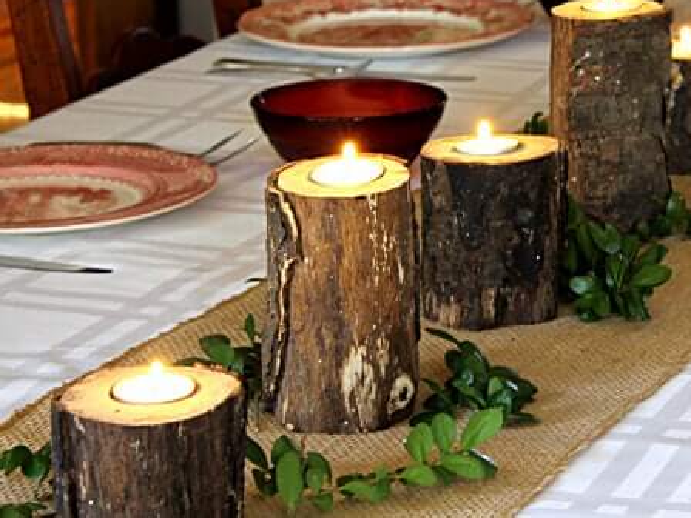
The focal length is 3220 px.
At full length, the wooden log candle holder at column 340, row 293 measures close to 0.17 m.
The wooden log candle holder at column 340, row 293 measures 0.09 m across.
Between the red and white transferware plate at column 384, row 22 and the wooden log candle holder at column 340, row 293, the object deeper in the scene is the red and white transferware plate.
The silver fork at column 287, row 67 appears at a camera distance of 2.68 m.
